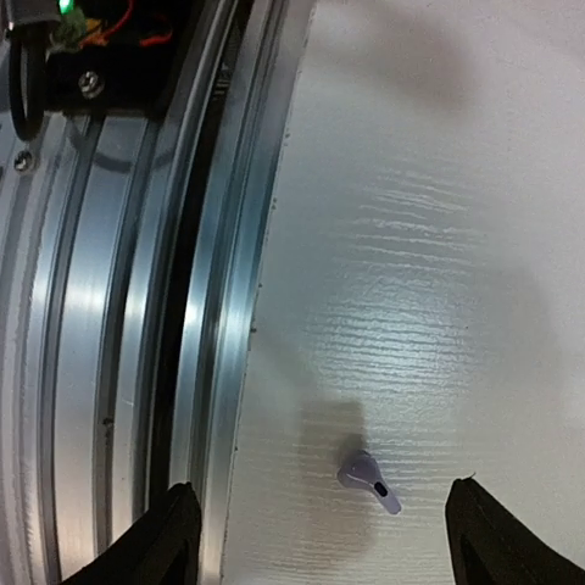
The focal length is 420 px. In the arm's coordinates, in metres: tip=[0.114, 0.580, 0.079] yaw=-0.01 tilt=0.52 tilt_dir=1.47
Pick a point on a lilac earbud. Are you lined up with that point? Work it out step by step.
Lilac earbud: pixel (358, 474)
Going straight down, the gripper lands at: (314, 439)
Error right in the picture ~ 0.017 m
Error up in the picture ~ -0.015 m
Picture right, in the arm's axes = (cos(yaw), sin(yaw)) = (cos(-0.01), sin(-0.01)) = (1.000, -0.010)
Picture up, in the arm's axes = (-sin(yaw), cos(yaw)) = (0.010, 1.000)
Move = error right * picture right + error up * picture up = 0.017 * (1.000, -0.010) + (-0.015) * (0.010, 1.000) = (0.017, -0.015) m
Target = tip + move = (0.114, 0.580) + (0.017, -0.015) = (0.131, 0.565) m
Length of the move = sqrt(0.017**2 + (-0.015)**2) = 0.023 m
Lined up (within 0.02 m)? 0.023 >= 0.02, so no
